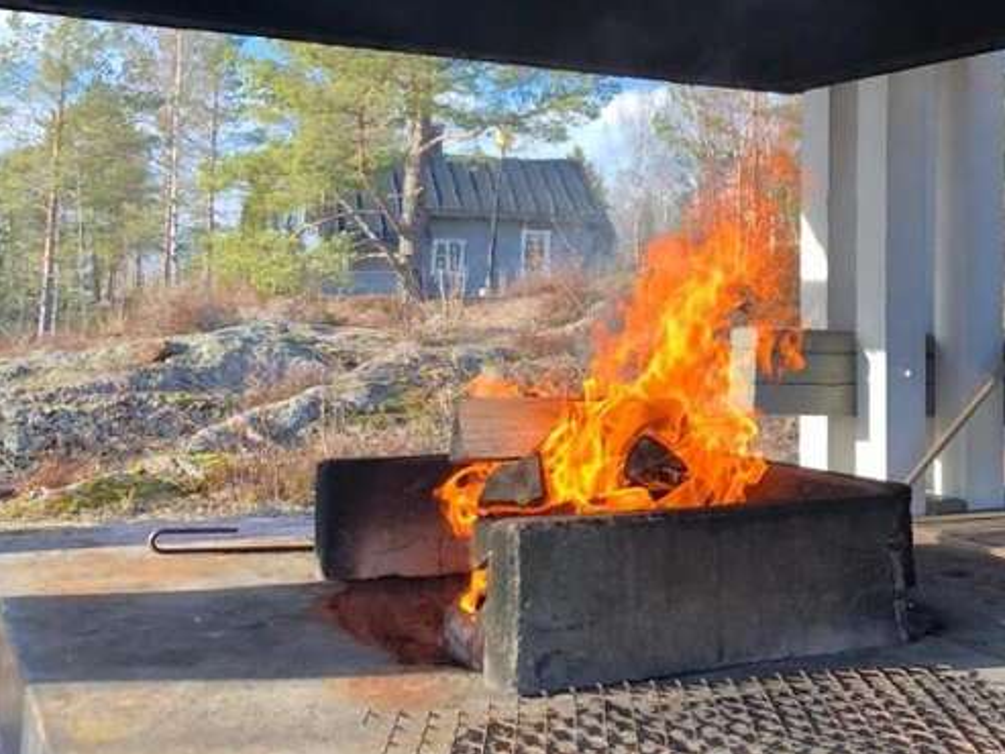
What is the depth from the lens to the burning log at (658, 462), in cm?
256.6
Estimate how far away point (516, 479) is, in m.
2.531
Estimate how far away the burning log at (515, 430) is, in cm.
262.5
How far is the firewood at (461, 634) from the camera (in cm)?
222.3
